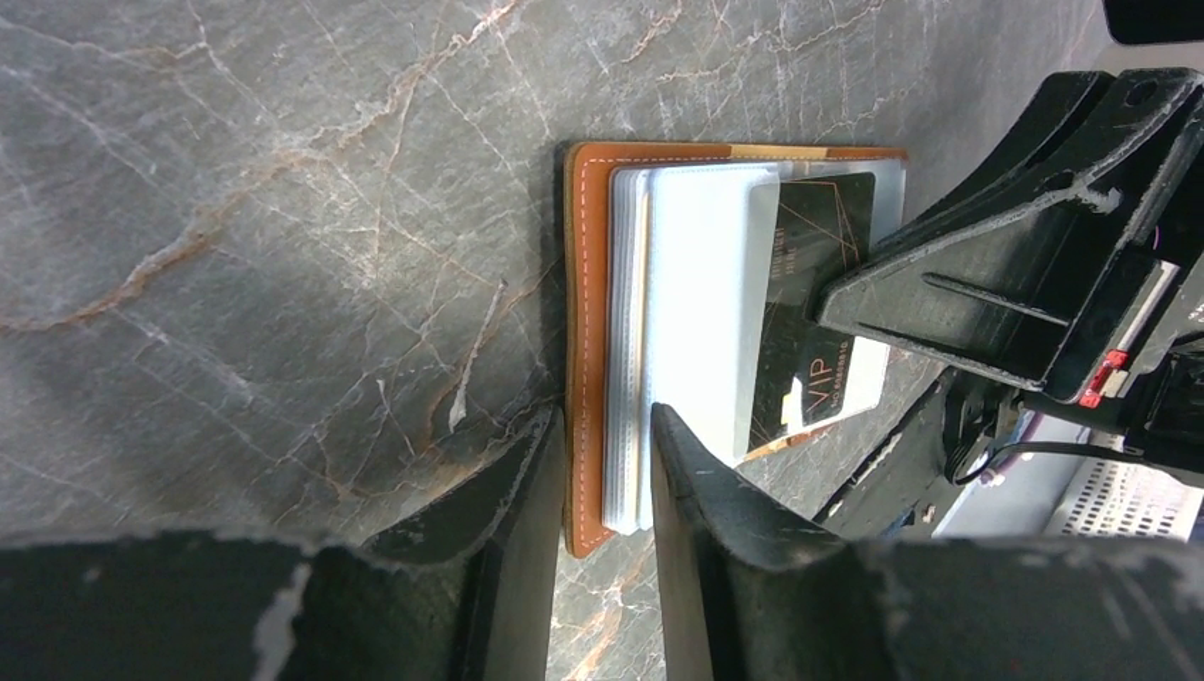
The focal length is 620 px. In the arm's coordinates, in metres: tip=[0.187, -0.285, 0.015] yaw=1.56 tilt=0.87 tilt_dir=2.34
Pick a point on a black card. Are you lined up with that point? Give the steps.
Black card: at (825, 205)
Going straight down, the gripper lands at: (592, 413)
Error right in the image ≈ 0.087 m
Error up in the image ≈ 0.046 m
Image right, in the arm's axes = (cos(yaw), sin(yaw)) = (cos(1.56), sin(1.56)) = (0.011, 1.000)
Image up, in the arm's axes = (-sin(yaw), cos(yaw)) = (-1.000, 0.011)
Move = error right · image right + error up · image up = 0.087 · (0.011, 1.000) + 0.046 · (-1.000, 0.011) = (-0.045, 0.088) m
Goal = tip + move = (0.187, -0.285) + (-0.045, 0.088) = (0.142, -0.197) m
Distance to move = √((-0.045)² + 0.088²) = 0.099 m
Lined up (within 0.02 m)? 0.099 ≥ 0.02, so no
